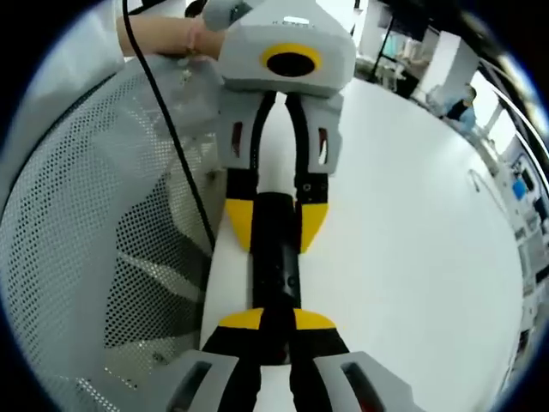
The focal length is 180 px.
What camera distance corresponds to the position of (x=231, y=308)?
133 millimetres

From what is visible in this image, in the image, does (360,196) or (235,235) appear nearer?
(235,235)

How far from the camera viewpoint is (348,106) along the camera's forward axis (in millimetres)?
318

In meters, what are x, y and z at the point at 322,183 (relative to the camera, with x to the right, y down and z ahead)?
(0.034, -0.027, 0.125)

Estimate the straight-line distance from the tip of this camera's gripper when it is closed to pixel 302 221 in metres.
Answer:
0.057

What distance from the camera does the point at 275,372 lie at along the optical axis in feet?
0.367

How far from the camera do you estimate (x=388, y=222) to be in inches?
7.35

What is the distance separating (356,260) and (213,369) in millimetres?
157

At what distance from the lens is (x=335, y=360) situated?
49mm

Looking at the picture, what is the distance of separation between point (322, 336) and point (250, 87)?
146 mm

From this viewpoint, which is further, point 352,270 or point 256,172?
point 352,270

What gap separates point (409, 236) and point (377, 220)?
52 millimetres

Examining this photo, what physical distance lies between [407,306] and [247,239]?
182 mm

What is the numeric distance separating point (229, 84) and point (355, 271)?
18.5 centimetres

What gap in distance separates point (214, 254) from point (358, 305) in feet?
0.457

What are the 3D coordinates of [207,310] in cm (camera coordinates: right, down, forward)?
(-5.6, 7.4, 13.0)

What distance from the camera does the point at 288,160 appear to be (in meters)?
0.213

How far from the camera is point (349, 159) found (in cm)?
22.9

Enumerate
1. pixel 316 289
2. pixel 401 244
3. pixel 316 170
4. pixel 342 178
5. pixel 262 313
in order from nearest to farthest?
pixel 262 313
pixel 316 170
pixel 316 289
pixel 401 244
pixel 342 178

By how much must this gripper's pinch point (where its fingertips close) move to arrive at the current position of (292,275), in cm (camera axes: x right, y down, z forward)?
(0.3, -1.2, 1.3)

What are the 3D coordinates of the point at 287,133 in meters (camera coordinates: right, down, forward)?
(0.018, -0.126, 0.239)

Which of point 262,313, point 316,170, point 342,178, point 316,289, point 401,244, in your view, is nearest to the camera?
point 262,313

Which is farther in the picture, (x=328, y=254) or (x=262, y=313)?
(x=328, y=254)

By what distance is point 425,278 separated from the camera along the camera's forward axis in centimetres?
15.6

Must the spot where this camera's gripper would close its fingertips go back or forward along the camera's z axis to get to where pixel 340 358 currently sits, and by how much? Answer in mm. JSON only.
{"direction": "back", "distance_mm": 78}

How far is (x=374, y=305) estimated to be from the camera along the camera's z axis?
0.143 m

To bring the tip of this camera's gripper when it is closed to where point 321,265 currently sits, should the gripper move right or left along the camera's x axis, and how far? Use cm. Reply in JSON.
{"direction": "right", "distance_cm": 3.1}
